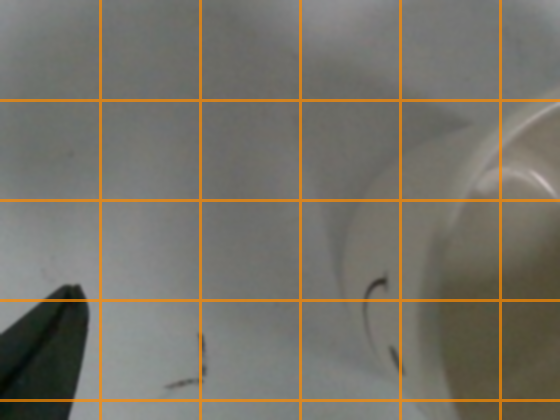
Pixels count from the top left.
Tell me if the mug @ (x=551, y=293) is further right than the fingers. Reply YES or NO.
YES
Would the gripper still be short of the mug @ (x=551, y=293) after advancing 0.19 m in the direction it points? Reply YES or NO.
NO
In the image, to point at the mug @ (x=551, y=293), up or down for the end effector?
down
